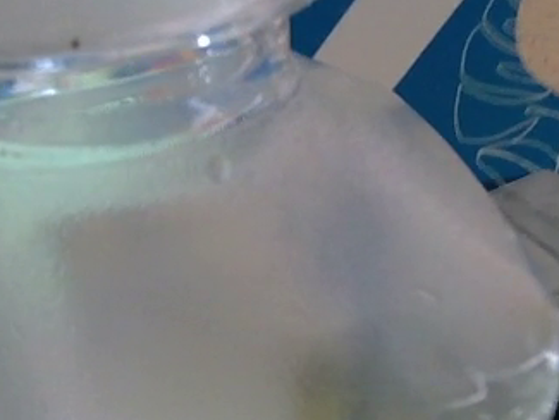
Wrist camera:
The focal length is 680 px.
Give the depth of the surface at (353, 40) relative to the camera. 85.2 centimeters
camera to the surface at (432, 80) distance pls 80.5 centimeters
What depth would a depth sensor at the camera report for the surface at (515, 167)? 75.5 centimeters
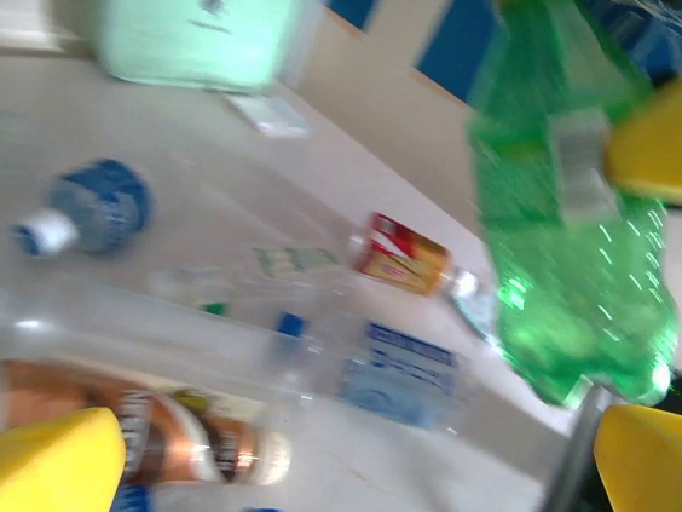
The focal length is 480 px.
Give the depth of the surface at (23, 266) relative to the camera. 34.6 centimeters
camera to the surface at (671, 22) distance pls 55.2 centimeters
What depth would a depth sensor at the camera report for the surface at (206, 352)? 29.1 centimeters
